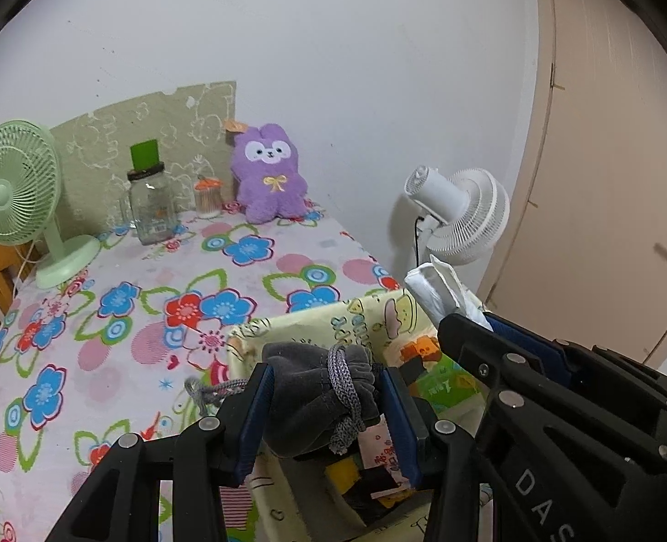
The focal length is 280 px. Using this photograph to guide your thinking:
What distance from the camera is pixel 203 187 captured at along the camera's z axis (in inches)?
18.15

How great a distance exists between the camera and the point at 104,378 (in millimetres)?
214

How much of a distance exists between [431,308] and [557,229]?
106.3 centimetres

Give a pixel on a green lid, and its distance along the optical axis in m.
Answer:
[145, 154], 0.367 m

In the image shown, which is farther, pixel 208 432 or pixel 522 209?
pixel 522 209

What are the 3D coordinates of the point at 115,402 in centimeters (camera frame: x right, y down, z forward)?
(-21.8, 12.4, 19.5)

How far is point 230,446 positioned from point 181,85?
0.626 metres

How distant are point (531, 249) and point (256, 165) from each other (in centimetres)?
104.9

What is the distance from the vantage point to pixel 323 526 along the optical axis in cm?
13.3

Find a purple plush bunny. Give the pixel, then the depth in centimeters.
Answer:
[269, 180], 49.6 centimeters

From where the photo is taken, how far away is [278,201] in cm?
50.8

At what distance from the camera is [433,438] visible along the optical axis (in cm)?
6.7

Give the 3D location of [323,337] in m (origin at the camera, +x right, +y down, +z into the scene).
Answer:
(-0.007, 0.047, 0.194)

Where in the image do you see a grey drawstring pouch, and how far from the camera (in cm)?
(317,400), 10.2 cm

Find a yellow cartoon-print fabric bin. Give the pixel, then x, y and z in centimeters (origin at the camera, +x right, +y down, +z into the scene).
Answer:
[368,317], at (2.6, 3.4, 20.5)

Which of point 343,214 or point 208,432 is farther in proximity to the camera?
point 343,214

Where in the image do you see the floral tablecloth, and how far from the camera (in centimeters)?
(148, 308), 30.7 centimeters

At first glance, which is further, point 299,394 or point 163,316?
point 163,316

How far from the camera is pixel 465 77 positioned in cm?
65.4

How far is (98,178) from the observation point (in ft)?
1.401

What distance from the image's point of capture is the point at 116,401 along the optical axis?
0.196 meters

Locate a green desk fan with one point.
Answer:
(15, 185)

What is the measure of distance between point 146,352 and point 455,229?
2.285ft
